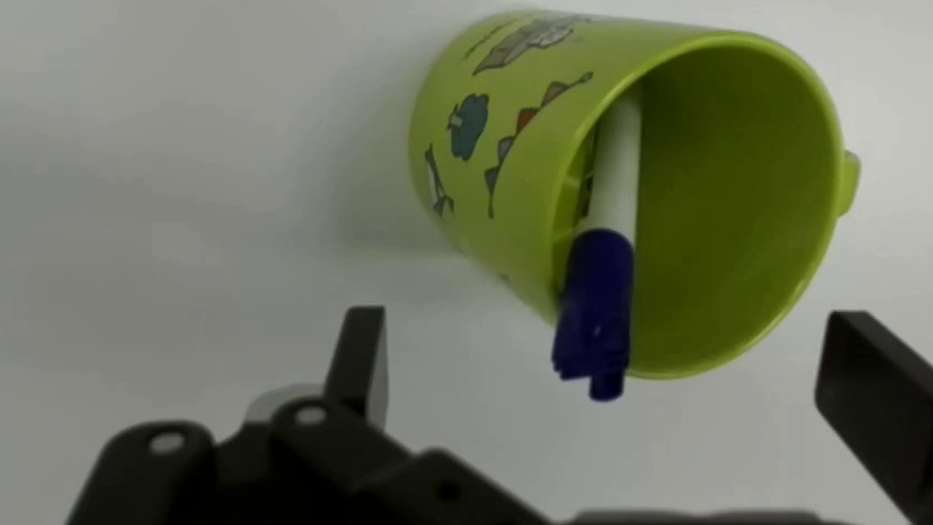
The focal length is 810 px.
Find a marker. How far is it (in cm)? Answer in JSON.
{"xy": [591, 329], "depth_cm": 16.6}
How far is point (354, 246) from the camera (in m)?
0.253
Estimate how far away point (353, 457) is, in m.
0.105
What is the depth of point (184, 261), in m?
0.235
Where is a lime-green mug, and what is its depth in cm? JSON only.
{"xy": [748, 169], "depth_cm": 21.5}
